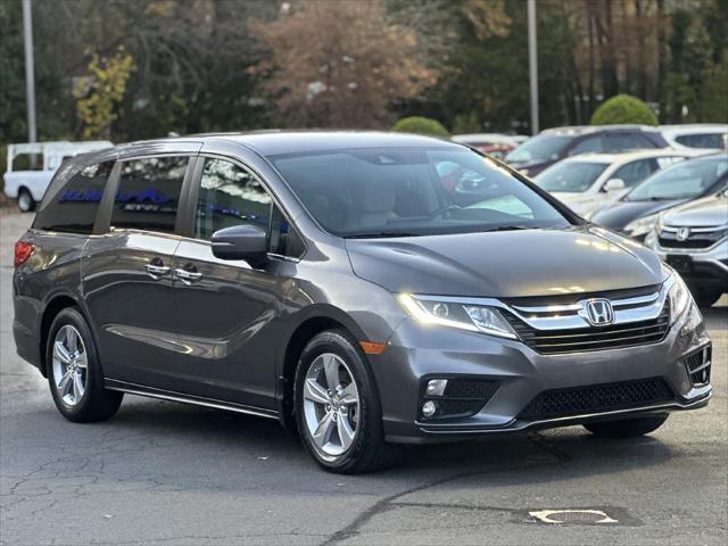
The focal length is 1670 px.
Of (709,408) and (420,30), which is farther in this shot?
(420,30)

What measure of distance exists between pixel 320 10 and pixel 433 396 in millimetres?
45497

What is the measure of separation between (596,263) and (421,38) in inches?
2048

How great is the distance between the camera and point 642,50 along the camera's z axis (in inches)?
2584

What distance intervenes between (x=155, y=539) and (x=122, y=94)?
49.1 m

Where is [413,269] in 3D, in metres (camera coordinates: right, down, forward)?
(0.23, -0.02, 7.71)

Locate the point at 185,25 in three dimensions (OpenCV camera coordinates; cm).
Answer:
(-576, -801, 5394)

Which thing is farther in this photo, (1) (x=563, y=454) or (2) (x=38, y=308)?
(2) (x=38, y=308)

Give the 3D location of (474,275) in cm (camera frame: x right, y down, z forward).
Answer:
(51, 1, 761)

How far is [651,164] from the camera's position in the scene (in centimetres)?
2355

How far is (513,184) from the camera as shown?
30.0ft

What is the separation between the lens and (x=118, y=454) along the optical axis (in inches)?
352

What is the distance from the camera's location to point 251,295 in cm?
841

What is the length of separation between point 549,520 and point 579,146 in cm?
2298

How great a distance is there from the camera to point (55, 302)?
1027 cm

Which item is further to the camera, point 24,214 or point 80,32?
point 80,32

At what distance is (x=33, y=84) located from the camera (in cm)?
4588

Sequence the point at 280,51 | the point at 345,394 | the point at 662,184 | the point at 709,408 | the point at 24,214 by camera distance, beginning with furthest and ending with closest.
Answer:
the point at 280,51 > the point at 24,214 > the point at 662,184 > the point at 709,408 > the point at 345,394

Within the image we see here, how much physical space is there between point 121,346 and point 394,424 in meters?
2.44

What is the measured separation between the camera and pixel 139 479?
8195 millimetres

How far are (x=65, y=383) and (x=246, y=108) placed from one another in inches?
1926

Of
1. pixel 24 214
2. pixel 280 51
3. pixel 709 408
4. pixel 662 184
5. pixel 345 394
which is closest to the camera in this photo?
pixel 345 394

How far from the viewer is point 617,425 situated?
8680 mm
